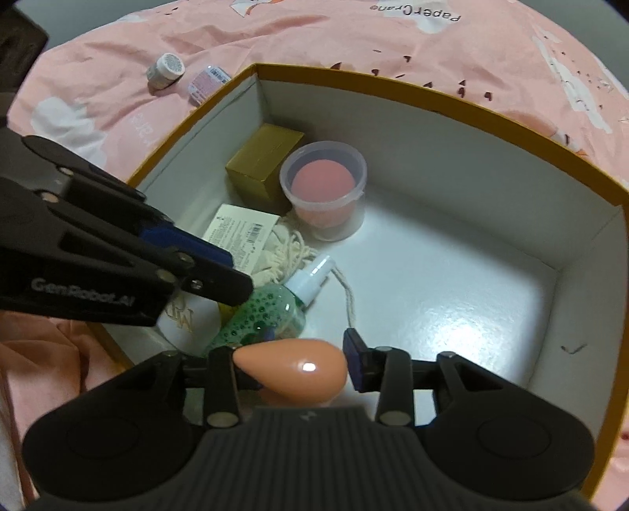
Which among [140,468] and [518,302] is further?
[518,302]

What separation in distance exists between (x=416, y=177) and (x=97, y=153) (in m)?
0.329

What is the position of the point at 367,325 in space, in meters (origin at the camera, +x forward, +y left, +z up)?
(0.203, -0.041, -0.042)

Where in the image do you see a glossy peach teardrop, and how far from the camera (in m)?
(299, 372), 0.096 m

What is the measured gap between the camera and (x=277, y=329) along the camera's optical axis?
6.77 inches

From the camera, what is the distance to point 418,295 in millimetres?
206

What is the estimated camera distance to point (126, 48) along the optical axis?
0.249 meters

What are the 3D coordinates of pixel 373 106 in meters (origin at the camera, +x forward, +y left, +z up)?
(0.173, -0.043, 0.106)

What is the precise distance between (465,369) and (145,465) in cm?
8.7

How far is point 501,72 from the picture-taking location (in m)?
0.280

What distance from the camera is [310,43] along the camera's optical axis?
10.67 inches

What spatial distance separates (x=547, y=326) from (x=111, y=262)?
26.5cm

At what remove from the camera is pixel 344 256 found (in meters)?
0.225

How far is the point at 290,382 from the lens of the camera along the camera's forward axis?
9.5 centimetres

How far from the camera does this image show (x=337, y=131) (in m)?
0.210

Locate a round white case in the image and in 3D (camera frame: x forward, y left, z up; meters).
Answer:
(193, 318), at (0.182, 0.077, -0.035)

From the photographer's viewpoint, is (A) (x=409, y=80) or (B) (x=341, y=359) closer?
(B) (x=341, y=359)

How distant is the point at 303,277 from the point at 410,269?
83mm

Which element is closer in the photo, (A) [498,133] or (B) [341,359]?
(B) [341,359]
